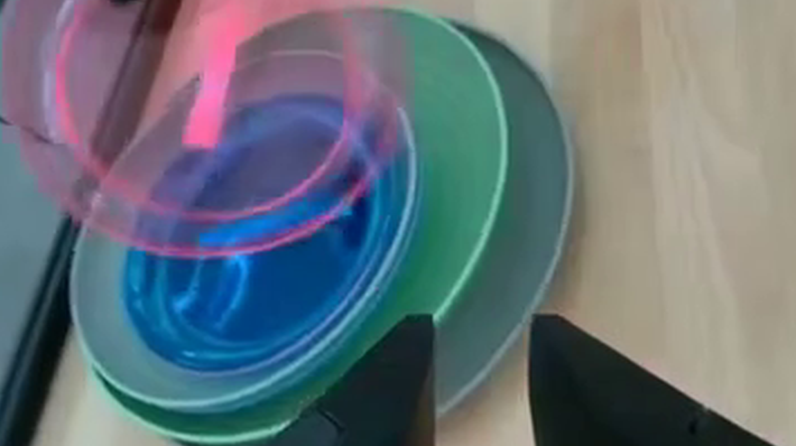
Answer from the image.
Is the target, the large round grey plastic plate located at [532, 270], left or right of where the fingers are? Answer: right
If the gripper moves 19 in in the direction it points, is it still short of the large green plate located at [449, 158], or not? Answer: No
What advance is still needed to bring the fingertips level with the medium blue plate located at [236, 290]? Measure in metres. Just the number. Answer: 0.231
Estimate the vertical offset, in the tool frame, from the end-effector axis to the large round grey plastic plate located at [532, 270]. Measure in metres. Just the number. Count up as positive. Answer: -0.066
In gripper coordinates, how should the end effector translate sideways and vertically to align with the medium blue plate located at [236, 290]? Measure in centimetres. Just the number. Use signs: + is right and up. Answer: [-10.2, -9.5]
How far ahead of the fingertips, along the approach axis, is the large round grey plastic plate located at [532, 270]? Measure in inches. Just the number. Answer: 7.4
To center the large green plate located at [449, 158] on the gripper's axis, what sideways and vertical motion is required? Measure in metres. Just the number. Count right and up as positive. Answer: [0.002, -0.029]
